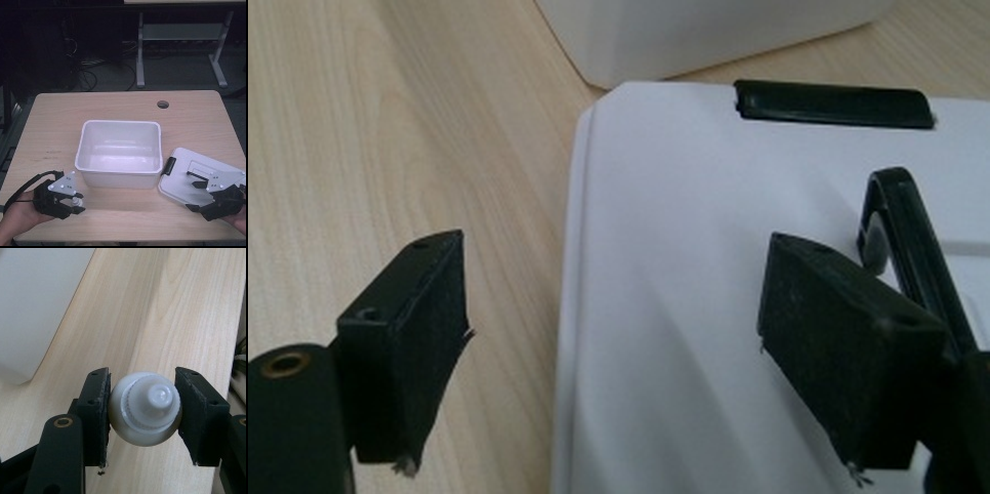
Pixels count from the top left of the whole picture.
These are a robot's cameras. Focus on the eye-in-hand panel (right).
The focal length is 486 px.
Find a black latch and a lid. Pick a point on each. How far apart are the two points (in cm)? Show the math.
Black latch: at (833, 103), depth ≈ 16.7 cm
Lid: at (696, 295), depth ≈ 13.6 cm
Difference in the image plane ≈ 8.4 cm
Depth difference = 16.7 − 13.6 = 3.1 cm
Straight-line distance = √(difference in the image plane² + depth difference²) = √(8.4² + 3.1²) = 9.0 cm
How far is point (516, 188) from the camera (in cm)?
18.2
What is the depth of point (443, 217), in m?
0.175
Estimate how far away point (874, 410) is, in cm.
6.8
